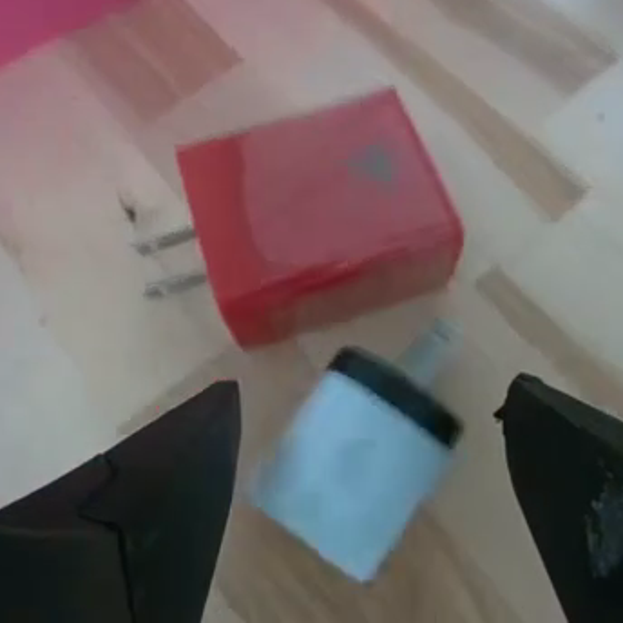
The plastic charger block less wide than 10 cm?
Yes

depth of the plastic charger block
The plastic charger block sits 12.8 cm from the camera.

